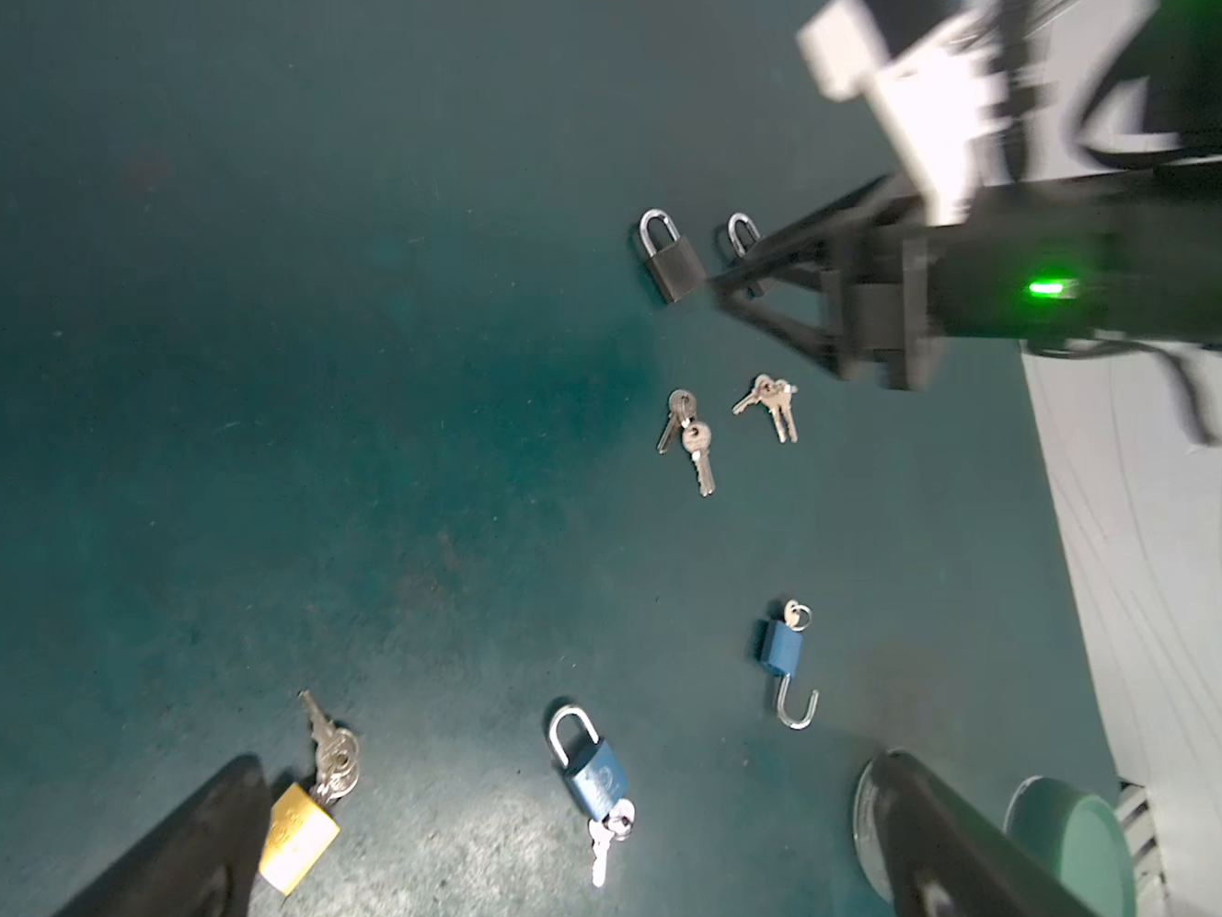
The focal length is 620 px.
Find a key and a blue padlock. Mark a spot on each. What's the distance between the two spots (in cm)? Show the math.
Key: at (698, 435), depth ≈ 36.3 cm
Blue padlock: at (778, 655), depth ≈ 35.8 cm
Gap in the image plane ≈ 12.7 cm
Depth gap = 36.3 - 35.8 = 0.5 cm
Distance = √(gap in the image plane² + depth gap²) = √(12.7² + 0.5²) = 12.7 cm
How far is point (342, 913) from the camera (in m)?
0.23
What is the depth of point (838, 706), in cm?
39.0
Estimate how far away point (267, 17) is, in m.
0.28
